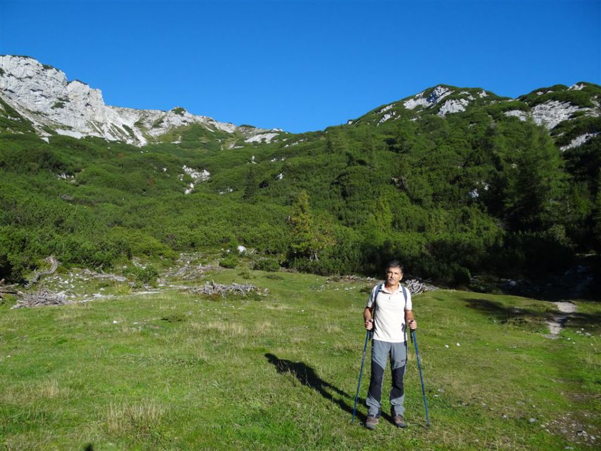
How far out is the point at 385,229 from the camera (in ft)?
173

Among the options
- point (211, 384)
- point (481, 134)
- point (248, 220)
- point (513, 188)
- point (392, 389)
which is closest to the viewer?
point (392, 389)

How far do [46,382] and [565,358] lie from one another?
15.3m

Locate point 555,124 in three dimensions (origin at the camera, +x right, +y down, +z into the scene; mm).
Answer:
(56606, -22295, 76875)

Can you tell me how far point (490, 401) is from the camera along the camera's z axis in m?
7.95

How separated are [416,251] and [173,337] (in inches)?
1314

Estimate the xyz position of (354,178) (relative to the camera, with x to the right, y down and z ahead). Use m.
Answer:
(10.91, -9.40, 69.81)

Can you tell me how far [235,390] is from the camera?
7.98 meters

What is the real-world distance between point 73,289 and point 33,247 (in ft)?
25.2

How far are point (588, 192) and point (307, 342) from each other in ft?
168

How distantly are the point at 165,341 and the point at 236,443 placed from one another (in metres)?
7.24

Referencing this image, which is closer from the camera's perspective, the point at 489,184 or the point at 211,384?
the point at 211,384

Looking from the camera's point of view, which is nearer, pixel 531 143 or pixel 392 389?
pixel 392 389

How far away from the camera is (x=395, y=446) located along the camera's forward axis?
19.2 feet

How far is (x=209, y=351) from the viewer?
36.0 ft

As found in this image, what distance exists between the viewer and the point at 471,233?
46.0m

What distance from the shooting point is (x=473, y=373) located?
9953 mm

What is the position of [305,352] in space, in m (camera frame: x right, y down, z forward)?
(0.15, 4.19, 11.40)

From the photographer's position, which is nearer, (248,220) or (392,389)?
(392,389)

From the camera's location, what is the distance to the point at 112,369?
8.84 meters

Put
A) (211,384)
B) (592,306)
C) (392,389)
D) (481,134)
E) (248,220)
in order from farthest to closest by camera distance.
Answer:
1. (481,134)
2. (248,220)
3. (592,306)
4. (211,384)
5. (392,389)

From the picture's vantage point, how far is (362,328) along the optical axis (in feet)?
52.8

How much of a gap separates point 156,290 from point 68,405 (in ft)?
69.0
